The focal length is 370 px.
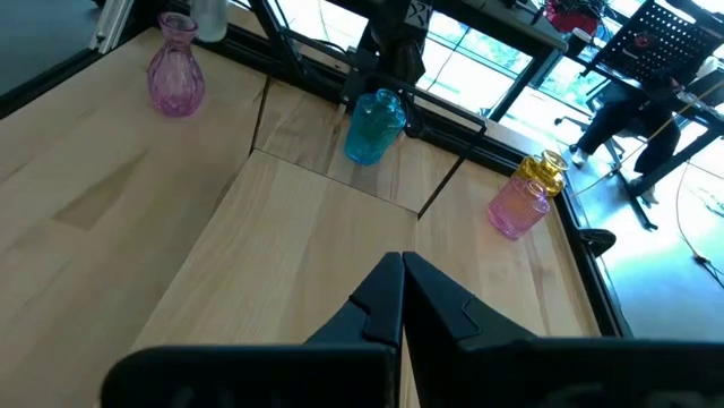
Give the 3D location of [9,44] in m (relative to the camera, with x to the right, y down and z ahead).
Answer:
(-0.412, -0.183, 0.422)

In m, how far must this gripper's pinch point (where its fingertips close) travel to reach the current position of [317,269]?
0.229

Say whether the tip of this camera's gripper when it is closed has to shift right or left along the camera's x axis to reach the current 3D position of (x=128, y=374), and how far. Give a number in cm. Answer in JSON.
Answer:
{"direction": "left", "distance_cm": 3.4}

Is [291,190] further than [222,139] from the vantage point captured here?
No

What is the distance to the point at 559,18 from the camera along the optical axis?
7.174 ft

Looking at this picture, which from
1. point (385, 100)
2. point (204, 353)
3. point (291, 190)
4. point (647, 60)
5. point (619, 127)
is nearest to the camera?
point (204, 353)

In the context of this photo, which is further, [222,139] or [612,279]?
[612,279]

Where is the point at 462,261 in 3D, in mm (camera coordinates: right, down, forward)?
(120, 72, 476)

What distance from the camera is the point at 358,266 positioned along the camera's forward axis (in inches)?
13.70

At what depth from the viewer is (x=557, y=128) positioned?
3363 mm

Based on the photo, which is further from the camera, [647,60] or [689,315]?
[689,315]

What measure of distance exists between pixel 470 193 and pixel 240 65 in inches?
16.17

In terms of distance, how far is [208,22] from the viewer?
0.397 meters

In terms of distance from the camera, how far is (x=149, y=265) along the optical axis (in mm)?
317

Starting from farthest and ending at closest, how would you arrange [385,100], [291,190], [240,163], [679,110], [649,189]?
1. [649,189]
2. [679,110]
3. [385,100]
4. [240,163]
5. [291,190]

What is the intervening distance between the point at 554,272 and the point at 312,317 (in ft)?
1.300

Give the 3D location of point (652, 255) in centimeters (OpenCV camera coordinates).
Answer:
(194.8, 34.7, 251.6)

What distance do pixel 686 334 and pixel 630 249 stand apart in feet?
1.935

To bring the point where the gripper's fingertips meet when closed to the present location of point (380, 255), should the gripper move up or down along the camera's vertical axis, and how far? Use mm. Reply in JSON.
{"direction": "down", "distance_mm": 31}

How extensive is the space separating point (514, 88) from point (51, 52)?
2.646 meters

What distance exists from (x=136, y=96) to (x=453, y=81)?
2911 millimetres

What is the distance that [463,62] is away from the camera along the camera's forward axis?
3.391 m

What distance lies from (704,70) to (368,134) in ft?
8.524

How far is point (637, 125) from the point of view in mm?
2592

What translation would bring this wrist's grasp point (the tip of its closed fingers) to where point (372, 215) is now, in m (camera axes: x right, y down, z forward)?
(-0.006, -0.007, 0.289)

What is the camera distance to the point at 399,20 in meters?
0.510

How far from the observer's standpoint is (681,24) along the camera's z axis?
6.029ft
